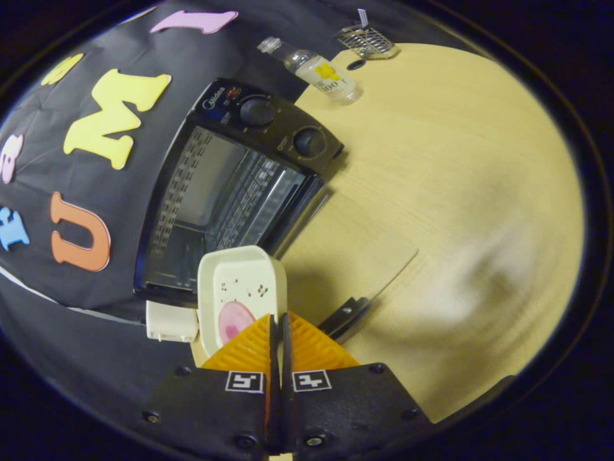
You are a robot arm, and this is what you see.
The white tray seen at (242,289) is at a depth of 18 centimeters.
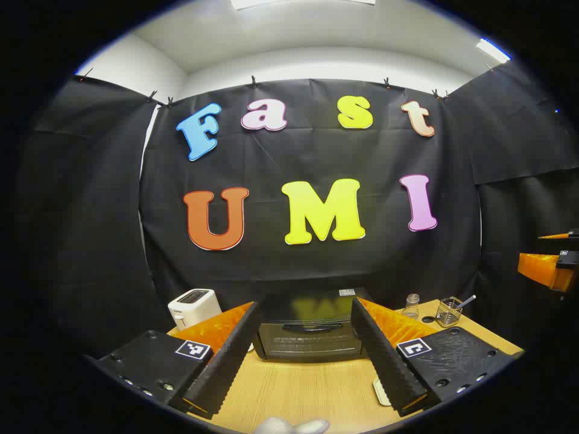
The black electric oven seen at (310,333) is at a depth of 35 centimeters.
